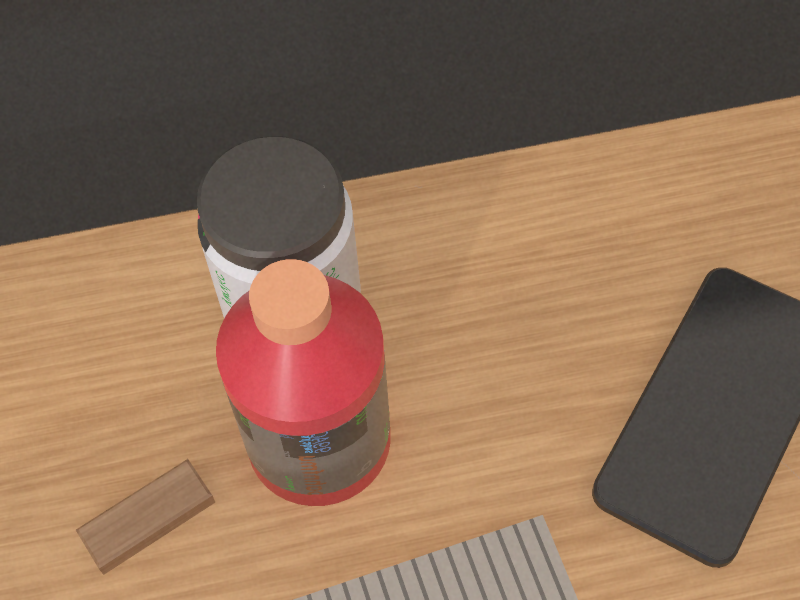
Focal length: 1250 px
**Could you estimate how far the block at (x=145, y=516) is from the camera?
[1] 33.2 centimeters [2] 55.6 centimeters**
[2] 55.6 centimeters

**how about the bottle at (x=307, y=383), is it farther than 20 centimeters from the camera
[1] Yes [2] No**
[1] Yes

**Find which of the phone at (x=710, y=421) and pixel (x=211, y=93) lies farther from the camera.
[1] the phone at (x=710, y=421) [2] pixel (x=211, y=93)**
[2] pixel (x=211, y=93)

